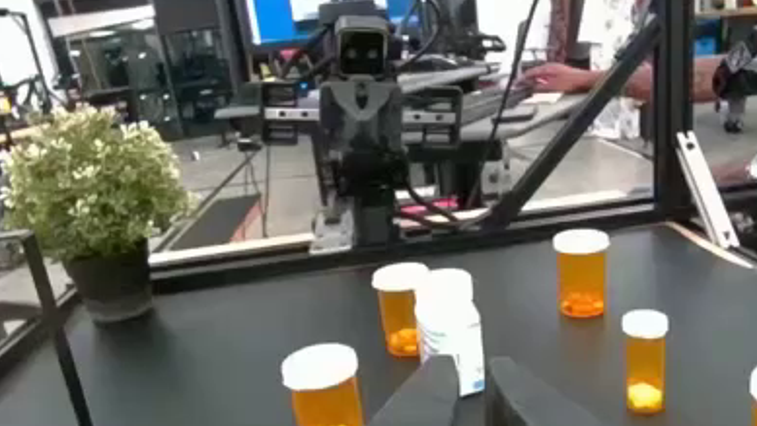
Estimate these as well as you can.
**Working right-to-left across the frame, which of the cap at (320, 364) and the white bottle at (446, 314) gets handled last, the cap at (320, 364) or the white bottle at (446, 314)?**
The cap

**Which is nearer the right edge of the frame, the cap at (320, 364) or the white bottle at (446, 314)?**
The white bottle

